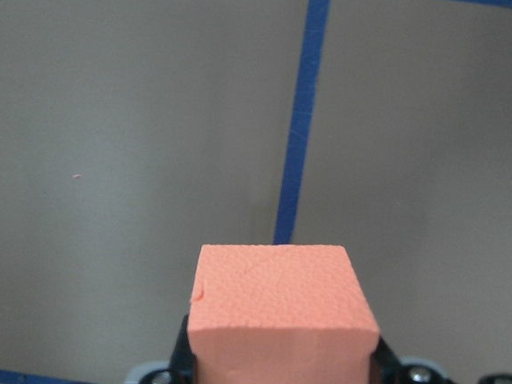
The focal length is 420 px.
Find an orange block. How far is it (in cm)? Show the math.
Location: (282, 327)
Endpoints: (189, 322), (375, 322)
Apparent size = 375 - 189 = 186 px
Actual size: about 5.4 cm
Distance from the camera = focal length * actual size / apparent size = 420 * 5.4 / 186 = 12.2 cm
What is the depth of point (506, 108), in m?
0.20
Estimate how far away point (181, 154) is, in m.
0.21
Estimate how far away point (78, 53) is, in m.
0.20
